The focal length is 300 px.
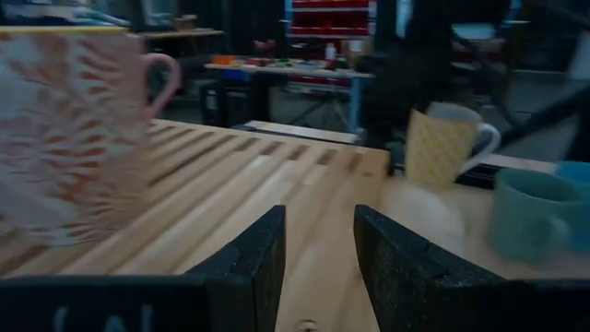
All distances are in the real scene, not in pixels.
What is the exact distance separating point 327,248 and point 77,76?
0.462 ft

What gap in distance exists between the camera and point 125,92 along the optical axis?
150 millimetres

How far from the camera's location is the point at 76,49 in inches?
4.86

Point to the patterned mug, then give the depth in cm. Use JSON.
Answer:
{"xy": [69, 138], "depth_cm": 13.2}

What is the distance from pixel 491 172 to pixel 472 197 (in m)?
0.09

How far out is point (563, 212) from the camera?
1.067ft

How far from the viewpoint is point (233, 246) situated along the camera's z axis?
0.238ft

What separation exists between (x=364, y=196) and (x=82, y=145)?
16.3cm

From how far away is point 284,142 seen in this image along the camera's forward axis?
296 mm

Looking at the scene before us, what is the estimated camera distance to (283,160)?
25.5cm

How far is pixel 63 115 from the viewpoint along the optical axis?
0.13 m

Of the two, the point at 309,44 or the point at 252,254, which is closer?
the point at 252,254

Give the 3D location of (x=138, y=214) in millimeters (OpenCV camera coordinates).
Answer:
(-98, 28, 183)

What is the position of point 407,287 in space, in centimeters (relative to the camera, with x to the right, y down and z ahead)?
(2.5, 2.7, 6.6)

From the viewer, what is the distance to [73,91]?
12.7 centimetres

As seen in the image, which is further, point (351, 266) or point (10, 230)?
point (10, 230)

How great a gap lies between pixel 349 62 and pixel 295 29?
138.4cm

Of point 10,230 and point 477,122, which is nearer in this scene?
point 10,230
